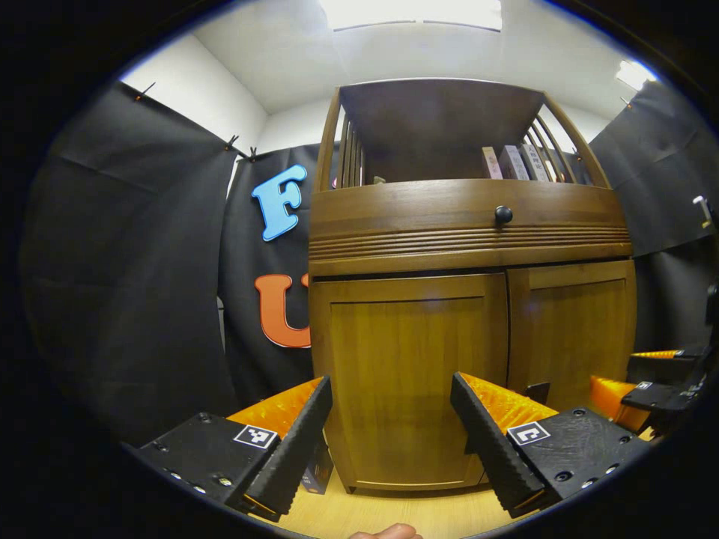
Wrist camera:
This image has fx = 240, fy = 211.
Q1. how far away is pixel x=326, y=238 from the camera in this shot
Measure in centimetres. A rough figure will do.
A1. 32cm.

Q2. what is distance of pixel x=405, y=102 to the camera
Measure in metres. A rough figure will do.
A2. 0.48m.

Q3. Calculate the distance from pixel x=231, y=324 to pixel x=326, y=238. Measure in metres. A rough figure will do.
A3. 0.67m.

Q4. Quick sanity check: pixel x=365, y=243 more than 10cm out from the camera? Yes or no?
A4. Yes.

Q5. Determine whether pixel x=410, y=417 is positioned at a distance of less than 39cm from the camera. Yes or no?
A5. Yes.

